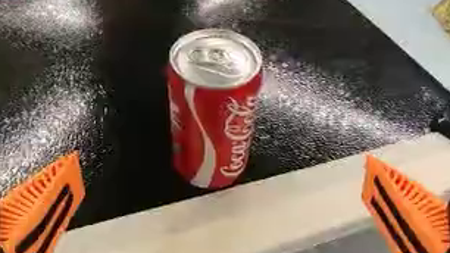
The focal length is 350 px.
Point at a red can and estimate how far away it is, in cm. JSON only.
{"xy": [215, 121], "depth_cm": 20.8}
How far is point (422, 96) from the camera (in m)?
0.347
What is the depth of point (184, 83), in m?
0.199
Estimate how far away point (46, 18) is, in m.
0.402
